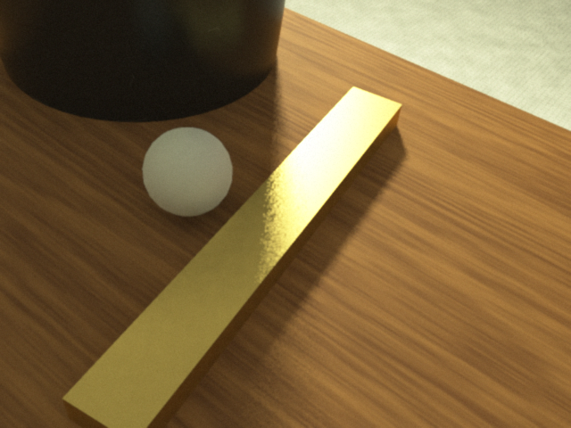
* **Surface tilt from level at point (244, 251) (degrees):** 0
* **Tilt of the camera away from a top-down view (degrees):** 46
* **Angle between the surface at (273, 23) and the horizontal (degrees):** 86
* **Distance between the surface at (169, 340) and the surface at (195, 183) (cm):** 7.0
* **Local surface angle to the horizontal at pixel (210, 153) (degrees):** 37
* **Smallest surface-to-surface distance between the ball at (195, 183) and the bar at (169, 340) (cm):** 0.9
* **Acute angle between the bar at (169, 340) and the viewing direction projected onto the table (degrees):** 25
